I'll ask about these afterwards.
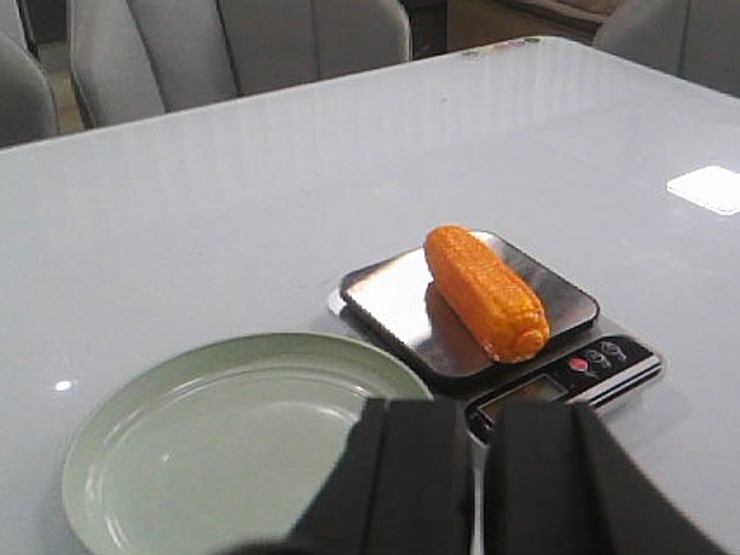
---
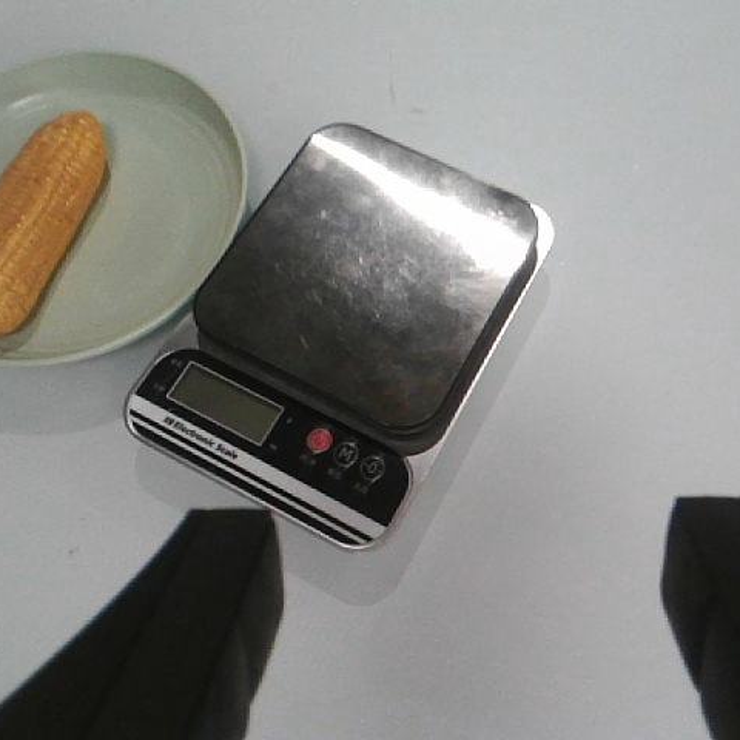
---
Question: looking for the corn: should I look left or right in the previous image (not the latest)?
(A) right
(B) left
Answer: A

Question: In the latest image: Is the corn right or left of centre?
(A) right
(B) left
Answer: B

